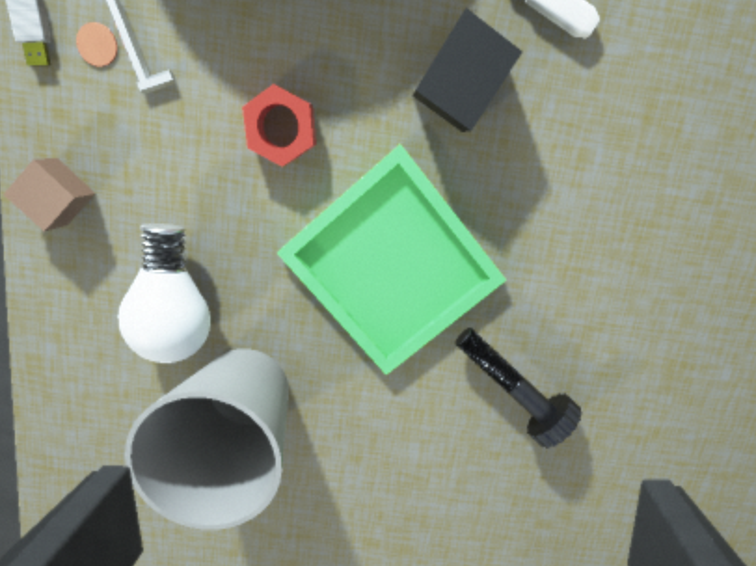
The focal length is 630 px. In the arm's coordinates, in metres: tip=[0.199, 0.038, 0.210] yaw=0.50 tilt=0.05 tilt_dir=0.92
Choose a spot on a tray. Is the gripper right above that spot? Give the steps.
Tray: pixel (391, 261)
Going straight down, the gripper lands at: (387, 253)
Offset right in the picture ~ 0.003 m
Offset up in the picture ~ -0.005 m
Picture right, in the arm's axes = (cos(yaw), sin(yaw)) = (cos(0.50), sin(0.50)) = (0.878, 0.479)
Picture up, in the arm's axes = (-sin(yaw), cos(yaw)) = (-0.479, 0.878)
Move = offset right * picture right + offset up * picture up = 0.003 * (0.878, 0.479) + (-0.005) * (-0.479, 0.878) = (0.005, -0.003) m
New position = tip + move = (0.199, 0.038) + (0.005, -0.003) = (0.204, 0.035) m
Length of the move = sqrt(0.005**2 + (-0.003)**2) = 0.006 m
Lined up (within 0.02 m)? 0.006 < 0.02, so yes
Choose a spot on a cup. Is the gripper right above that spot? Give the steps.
Cup: pixel (213, 444)
Going straight down, the gripper lands at: (387, 253)
Offset right in the picture ~ -0.114 m
Offset up in the picture ~ -0.121 m
Picture right, in the arm's axes = (cos(yaw), sin(yaw)) = (cos(0.50), sin(0.50)) = (0.878, 0.479)
Picture up, in the arm's axes = (-sin(yaw), cos(yaw)) = (-0.479, 0.878)
Move = offset right * picture right + offset up * picture up = -0.114 * (0.878, 0.479) + (-0.121) * (-0.479, 0.878) = (-0.042, -0.161) m
New position = tip + move = (0.199, 0.038) + (-0.042, -0.161) = (0.157, -0.123) m
Length of the move = sqrt((-0.042)**2 + (-0.161)**2) = 0.166 m
Lined up (within 0.02 m)? 0.166 >= 0.02, so no
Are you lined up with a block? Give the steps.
Block: pixel (466, 71)
Going straight down, the gripper lands at: (387, 253)
Offset right in the picture ~ 0.040 m
Offset up in the picture ~ 0.103 m
Picture right, in the arm's axes = (cos(yaw), sin(yaw)) = (cos(0.50), sin(0.50)) = (0.878, 0.479)
Picture up, in the arm's axes = (-sin(yaw), cos(yaw)) = (-0.479, 0.878)
Move = offset right * picture right + offset up * picture up = 0.040 * (0.878, 0.479) + 0.103 * (-0.479, 0.878) = (-0.014, 0.110) m
New position = tip + move = (0.199, 0.038) + (-0.014, 0.110) = (0.185, 0.148) m
Length of the move = sqrt((-0.014)**2 + 0.110**2) = 0.111 m
Lined up (within 0.02 m)? 0.111 >= 0.02, so no
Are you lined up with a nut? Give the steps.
Nut: pixel (257, 129)
Going straight down, the gripper lands at: (387, 253)
Offset right in the picture ~ -0.076 m
Offset up in the picture ~ 0.073 m
Picture right, in the arm's axes = (cos(yaw), sin(yaw)) = (cos(0.50), sin(0.50)) = (0.878, 0.479)
Picture up, in the arm's axes = (-sin(yaw), cos(yaw)) = (-0.479, 0.878)
Move = offset right * picture right + offset up * picture up = -0.076 * (0.878, 0.479) + 0.073 * (-0.479, 0.878) = (-0.102, 0.028) m
New position = tip + move = (0.199, 0.038) + (-0.102, 0.028) = (0.097, 0.066) m
Length of the move = sqrt((-0.102)**2 + 0.028**2) = 0.106 m
Lined up (within 0.02 m)? 0.106 >= 0.02, so no
